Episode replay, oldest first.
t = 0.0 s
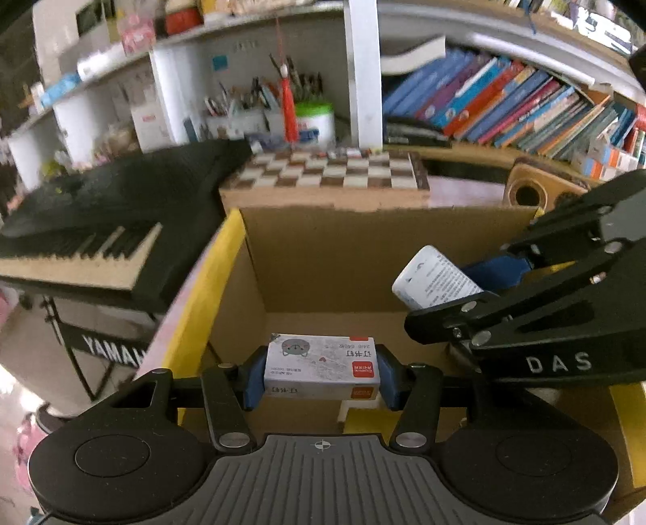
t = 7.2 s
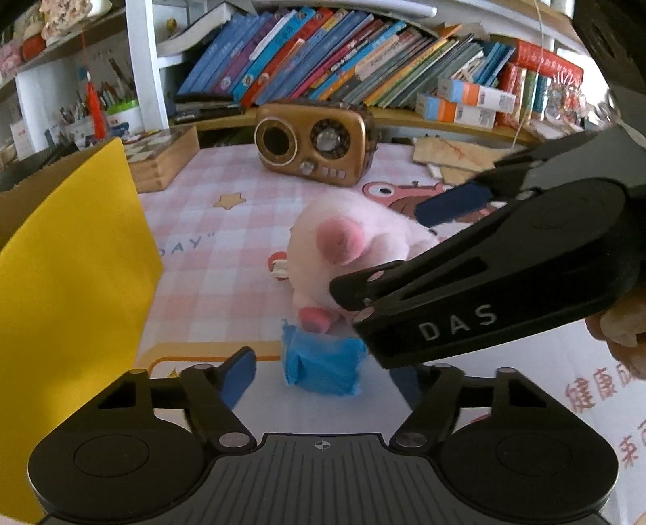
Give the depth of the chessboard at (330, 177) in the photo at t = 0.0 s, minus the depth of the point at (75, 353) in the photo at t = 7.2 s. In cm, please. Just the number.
28.0
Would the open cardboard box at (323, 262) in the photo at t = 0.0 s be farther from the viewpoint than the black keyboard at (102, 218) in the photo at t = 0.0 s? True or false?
false
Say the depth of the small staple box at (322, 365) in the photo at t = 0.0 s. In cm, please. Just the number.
12.7
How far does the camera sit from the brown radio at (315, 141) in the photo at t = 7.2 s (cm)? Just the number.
29.5
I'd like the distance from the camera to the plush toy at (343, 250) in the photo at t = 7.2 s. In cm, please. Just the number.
13.9
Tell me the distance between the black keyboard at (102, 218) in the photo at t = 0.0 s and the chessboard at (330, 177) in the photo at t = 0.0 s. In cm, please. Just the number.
40.6
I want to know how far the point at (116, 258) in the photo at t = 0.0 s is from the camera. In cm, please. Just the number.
35.7
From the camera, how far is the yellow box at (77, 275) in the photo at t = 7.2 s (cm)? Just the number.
11.4
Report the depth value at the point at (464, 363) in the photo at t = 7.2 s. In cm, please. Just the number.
17.0
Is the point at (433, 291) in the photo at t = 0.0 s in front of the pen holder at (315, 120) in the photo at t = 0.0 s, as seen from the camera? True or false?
true
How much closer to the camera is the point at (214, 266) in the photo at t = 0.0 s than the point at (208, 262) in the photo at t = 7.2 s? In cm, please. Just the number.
6.6
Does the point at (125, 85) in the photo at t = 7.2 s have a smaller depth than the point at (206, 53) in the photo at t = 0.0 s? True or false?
true
